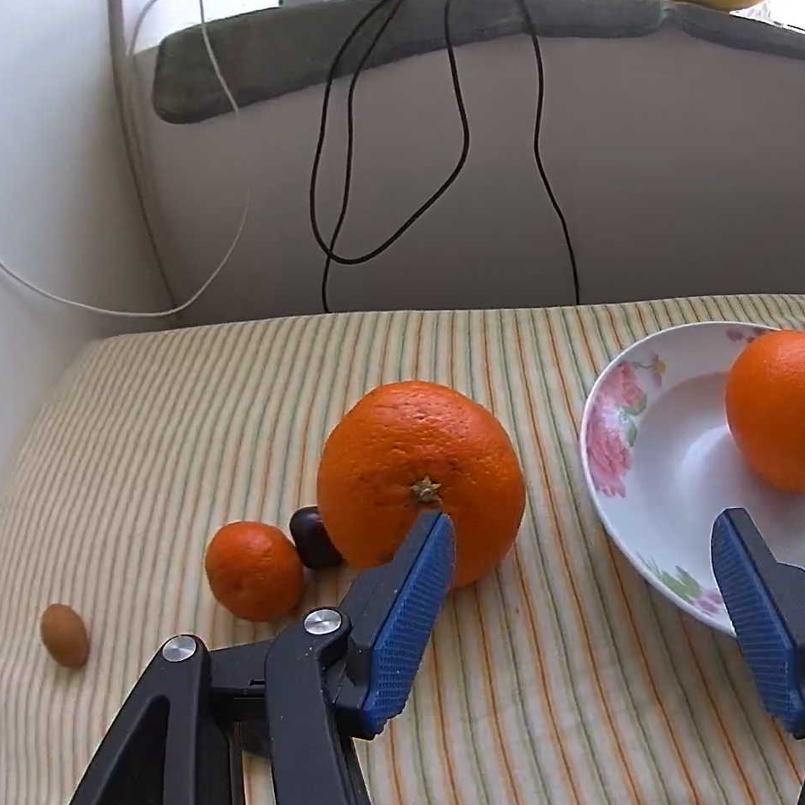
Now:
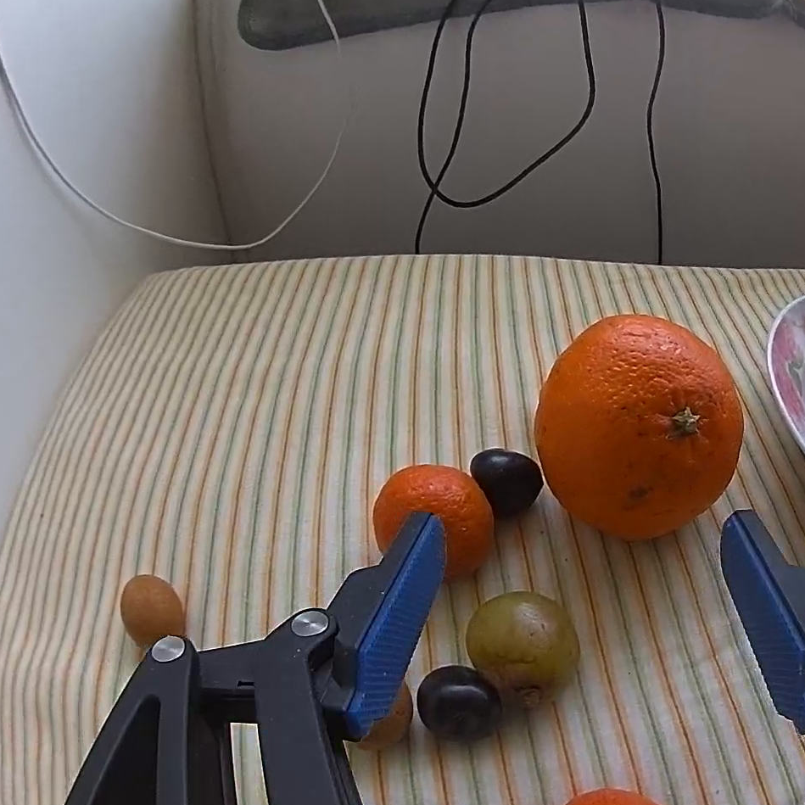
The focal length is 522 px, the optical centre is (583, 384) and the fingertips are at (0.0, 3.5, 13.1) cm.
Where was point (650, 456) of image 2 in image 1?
[389, 524]
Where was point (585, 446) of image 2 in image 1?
[340, 512]
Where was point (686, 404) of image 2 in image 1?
[425, 473]
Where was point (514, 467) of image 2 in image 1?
[318, 524]
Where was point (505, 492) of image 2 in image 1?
[314, 547]
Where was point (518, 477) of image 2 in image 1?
[324, 534]
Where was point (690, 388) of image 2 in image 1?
[429, 458]
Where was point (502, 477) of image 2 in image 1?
[311, 533]
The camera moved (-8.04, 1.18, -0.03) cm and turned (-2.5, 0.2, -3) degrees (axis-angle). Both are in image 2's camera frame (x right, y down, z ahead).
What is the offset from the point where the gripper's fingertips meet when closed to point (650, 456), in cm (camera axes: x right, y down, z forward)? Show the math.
Same point in image 1: (389, 524)
Lens distortion: large, but it mostly cancels out here
Corrected for the turn = (389, 524) rotated by (2.5, -0.2, 3) degrees = (383, 490)
Disparity in x = 383 - 650 = -267 px
Pixels from centre = 383 - 583 = -200 px
Depth = (focal length × move right - pixels from centre × move ahead) / disparity = (522 × (-8.04) - (-200) × (-0.03)) / (-267) = (-4196.88 - 6) / (-267) = -4202.88 / (-267) = 15.7 cm
Right of the camera = (x - centre x) × depth / focal length = (650 - 583) × 15.7 / 522 = 2.0 cm
Down from the camera = (y - centre y) × depth / focal length = (456 - 384) × 15.7 / 522 = 2.2 cm
From the fingertips = (right, down, depth) - fingertips = (2.0, 2.2, 15.7) - (0.0, 3.5, 13.1) = (2.0, -1.3, 2.6) cm
Would closing now pinch that exact spot? no
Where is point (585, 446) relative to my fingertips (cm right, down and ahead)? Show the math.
Same point in image 1: (340, 512)
Lens distortion: too large to triangulate
Depth by eye ≈ 15.0 cm
Right of the camera = (x - centre x) × depth / focal length = (585 - 583) × 15.0 / 522 = 0.1 cm
Down from the camera = (y - centre y) × depth / focal length = (446 - 384) × 15.0 / 522 = 1.8 cm
From the fingertips = (right, down, depth) - fingertips = (0.1, 1.8, 15.0) - (0.0, 3.5, 13.1) = (0.1, -1.7, 1.9) cm
Would closing now pinch that exact spot? no
